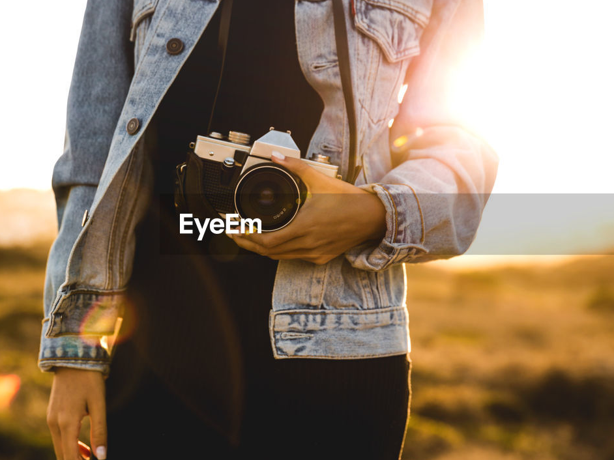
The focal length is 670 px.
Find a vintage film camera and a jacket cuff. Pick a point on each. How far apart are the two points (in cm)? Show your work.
Vintage film camera: at (245, 177), depth ≈ 58.1 cm
Jacket cuff: at (397, 229), depth ≈ 58.8 cm
Gap in the image plane ≈ 14.1 cm
Depth gap = 58.8 - 58.1 = 0.7 cm
Distance = √(gap in the image plane² + depth gap²) = √(14.1² + 0.7²) = 14.1 cm
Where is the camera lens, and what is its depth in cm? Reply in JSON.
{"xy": [269, 195], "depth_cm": 57.5}
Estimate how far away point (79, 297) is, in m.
0.635
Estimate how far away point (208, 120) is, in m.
0.646
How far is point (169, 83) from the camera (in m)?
0.632
